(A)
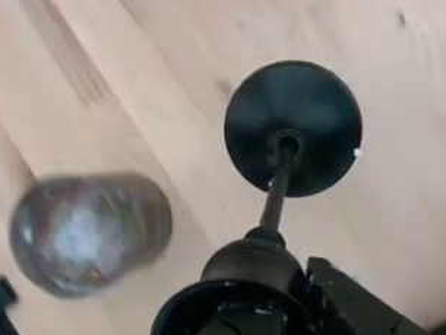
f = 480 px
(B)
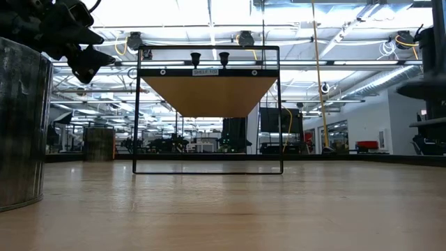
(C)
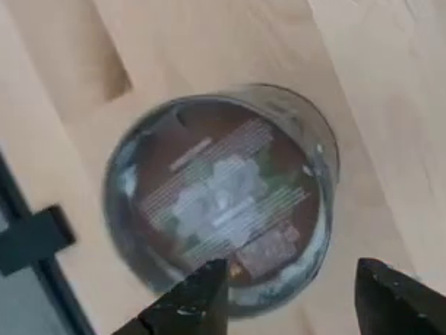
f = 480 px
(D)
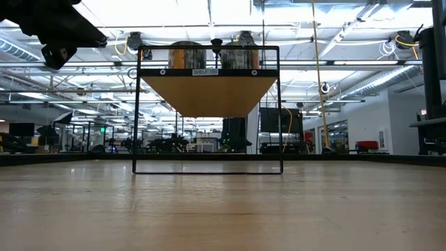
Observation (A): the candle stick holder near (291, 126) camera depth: 0.168 metres
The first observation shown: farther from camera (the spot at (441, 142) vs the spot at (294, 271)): The spot at (441, 142)
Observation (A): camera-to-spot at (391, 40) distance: 0.328 metres
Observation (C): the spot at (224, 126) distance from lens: 0.156 metres
